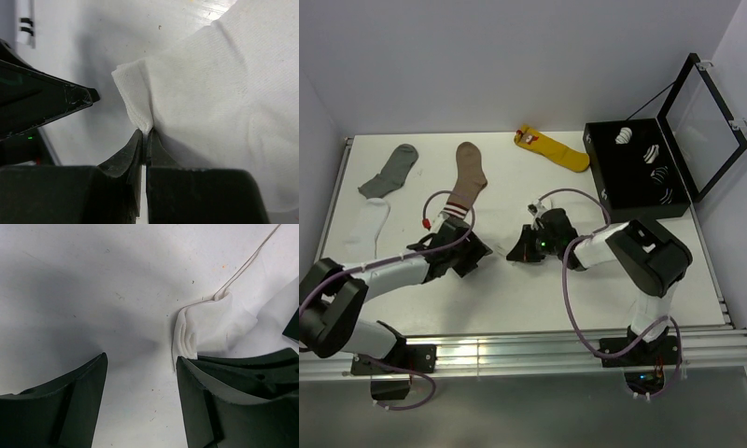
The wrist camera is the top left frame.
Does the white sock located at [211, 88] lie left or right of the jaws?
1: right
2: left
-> 1: right
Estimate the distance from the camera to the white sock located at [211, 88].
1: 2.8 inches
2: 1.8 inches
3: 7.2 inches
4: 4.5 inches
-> 4: 4.5 inches
